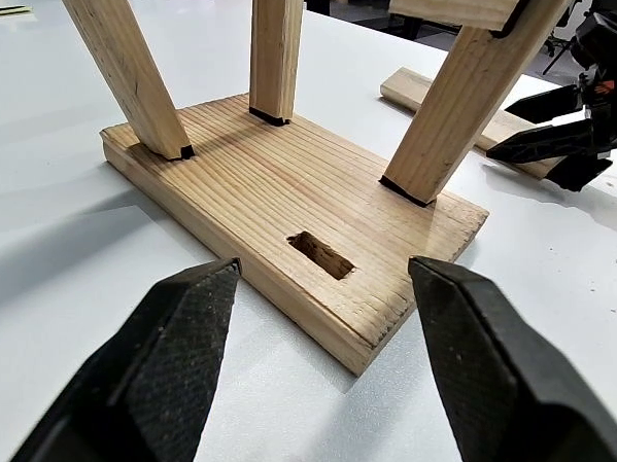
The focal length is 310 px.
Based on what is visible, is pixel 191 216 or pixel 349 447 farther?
pixel 191 216

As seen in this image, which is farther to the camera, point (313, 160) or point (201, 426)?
point (313, 160)

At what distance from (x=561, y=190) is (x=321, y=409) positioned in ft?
1.00

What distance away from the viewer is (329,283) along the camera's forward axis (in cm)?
14.9

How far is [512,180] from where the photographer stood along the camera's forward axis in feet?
0.96

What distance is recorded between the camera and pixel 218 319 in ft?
0.27

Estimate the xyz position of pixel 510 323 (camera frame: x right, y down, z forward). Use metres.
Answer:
(0.038, 0.017, 0.057)

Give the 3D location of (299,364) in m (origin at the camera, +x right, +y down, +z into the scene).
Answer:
(-0.004, 0.063, 0.144)

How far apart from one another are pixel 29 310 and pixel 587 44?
1.282 ft

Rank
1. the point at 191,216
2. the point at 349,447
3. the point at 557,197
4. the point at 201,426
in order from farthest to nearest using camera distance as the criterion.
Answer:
the point at 557,197
the point at 191,216
the point at 349,447
the point at 201,426

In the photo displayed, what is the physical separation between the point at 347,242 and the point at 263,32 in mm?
183

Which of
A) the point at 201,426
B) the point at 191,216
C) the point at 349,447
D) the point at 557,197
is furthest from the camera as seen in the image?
the point at 557,197

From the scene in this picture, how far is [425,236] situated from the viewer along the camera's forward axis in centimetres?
18.6

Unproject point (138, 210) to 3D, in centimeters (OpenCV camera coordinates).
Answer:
(-11.3, -1.4, 21.2)

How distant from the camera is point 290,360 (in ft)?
0.48

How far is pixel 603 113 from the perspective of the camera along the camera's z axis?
0.24 meters

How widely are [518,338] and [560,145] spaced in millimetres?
282

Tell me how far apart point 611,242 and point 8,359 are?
1.272 feet

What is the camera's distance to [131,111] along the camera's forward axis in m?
0.20

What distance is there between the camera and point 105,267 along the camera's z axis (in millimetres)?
175

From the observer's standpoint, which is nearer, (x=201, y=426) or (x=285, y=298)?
(x=201, y=426)

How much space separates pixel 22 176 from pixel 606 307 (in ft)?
1.31

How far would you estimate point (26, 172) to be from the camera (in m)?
0.23
